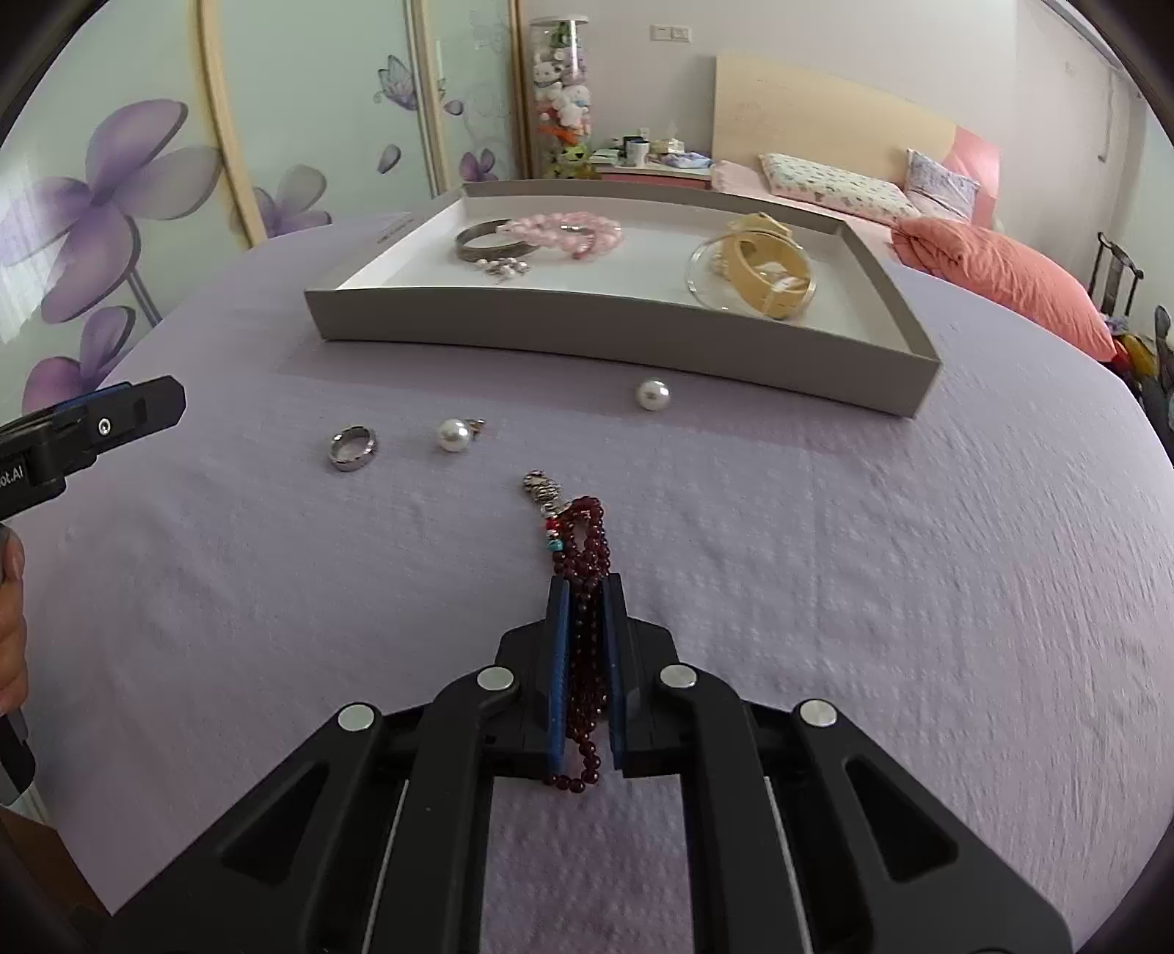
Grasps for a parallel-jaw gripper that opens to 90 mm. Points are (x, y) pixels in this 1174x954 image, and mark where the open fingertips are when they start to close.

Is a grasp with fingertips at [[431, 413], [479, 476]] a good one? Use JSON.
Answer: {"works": true}

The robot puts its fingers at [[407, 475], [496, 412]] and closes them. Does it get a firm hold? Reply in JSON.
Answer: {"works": false, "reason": "slips"}

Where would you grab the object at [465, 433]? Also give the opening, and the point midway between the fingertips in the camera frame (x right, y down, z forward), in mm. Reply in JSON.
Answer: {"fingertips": [[421, 415], [500, 471]], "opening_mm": 50, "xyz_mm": [-49, -13, 168]}

